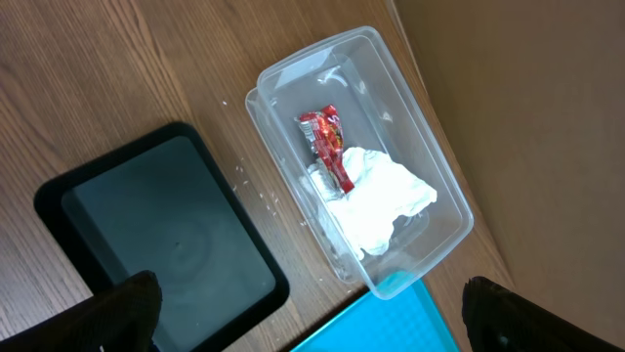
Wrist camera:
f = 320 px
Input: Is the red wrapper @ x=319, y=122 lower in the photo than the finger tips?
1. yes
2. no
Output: 2
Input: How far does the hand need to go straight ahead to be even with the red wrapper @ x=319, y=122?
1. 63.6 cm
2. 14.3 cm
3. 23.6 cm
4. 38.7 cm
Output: 4
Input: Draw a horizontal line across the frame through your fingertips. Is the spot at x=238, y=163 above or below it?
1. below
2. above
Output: 2
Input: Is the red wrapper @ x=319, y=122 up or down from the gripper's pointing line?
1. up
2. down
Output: 2
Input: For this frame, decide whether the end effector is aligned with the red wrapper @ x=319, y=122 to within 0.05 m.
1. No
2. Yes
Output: 1
